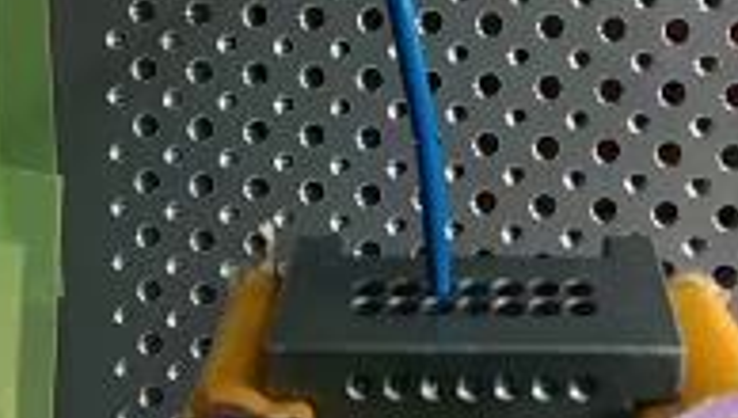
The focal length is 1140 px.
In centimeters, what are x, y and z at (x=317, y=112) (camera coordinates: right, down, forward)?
(-1.7, -3.3, 39.0)

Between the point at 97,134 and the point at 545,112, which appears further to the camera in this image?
the point at 97,134

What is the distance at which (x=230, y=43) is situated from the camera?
1.297 feet

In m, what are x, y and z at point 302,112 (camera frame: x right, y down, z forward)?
(-0.023, -0.033, 0.391)

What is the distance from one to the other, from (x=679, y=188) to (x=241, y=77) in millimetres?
152

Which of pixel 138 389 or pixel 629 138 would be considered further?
pixel 138 389

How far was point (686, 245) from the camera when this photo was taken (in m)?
0.37

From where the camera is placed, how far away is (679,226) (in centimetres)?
37.0

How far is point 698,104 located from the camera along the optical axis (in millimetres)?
359

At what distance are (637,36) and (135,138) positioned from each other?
0.580ft

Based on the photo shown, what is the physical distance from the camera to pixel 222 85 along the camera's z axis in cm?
39.5

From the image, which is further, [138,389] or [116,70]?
[138,389]

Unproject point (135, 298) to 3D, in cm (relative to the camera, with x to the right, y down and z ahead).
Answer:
(-8.4, 3.2, 42.2)

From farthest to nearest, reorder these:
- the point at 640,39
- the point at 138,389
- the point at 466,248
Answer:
the point at 138,389, the point at 466,248, the point at 640,39

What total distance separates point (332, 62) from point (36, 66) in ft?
0.35

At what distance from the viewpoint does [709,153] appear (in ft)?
1.19

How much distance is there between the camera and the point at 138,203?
1.354ft

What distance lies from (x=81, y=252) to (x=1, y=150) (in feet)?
0.15

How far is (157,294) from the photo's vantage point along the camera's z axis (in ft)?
1.39

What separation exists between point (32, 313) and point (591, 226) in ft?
0.68

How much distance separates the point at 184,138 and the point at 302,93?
4.6 cm

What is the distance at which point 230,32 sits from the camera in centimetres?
39.0

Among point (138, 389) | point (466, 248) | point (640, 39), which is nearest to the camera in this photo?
point (640, 39)
